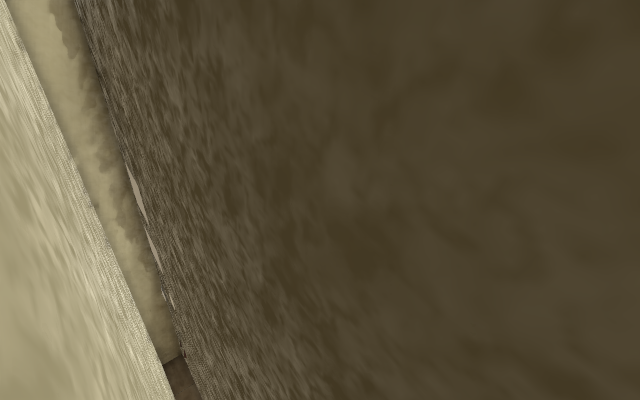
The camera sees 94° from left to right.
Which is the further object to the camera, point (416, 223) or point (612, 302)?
point (416, 223)

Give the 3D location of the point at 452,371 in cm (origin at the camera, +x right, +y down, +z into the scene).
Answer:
(7.6, 9.9, 17.3)

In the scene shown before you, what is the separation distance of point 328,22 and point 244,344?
0.573 metres

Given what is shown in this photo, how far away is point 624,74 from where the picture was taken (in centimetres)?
8.5

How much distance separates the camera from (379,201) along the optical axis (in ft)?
0.578

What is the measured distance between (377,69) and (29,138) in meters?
0.343

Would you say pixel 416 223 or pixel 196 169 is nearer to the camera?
pixel 416 223

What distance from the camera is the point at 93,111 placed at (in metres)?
1.122

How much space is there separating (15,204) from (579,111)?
0.822 feet

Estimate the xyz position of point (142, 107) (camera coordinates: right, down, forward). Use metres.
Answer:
(-0.367, -0.191, 0.623)

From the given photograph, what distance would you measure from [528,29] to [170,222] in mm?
862

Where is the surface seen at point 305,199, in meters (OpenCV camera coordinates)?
(-0.012, 0.000, 0.239)

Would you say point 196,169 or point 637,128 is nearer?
point 637,128

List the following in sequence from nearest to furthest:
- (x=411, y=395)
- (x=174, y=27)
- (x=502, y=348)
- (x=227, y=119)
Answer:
1. (x=502, y=348)
2. (x=411, y=395)
3. (x=227, y=119)
4. (x=174, y=27)

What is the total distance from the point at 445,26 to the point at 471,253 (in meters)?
0.098

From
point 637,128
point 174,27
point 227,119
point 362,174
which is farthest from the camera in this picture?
point 174,27

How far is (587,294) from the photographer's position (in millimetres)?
109

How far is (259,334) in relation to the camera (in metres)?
0.469

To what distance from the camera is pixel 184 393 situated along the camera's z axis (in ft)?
7.611

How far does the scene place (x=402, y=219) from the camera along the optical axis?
16.7 cm

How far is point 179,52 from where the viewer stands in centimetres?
35.5

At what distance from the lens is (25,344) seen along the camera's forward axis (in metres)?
0.103

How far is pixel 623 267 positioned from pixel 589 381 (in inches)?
2.07
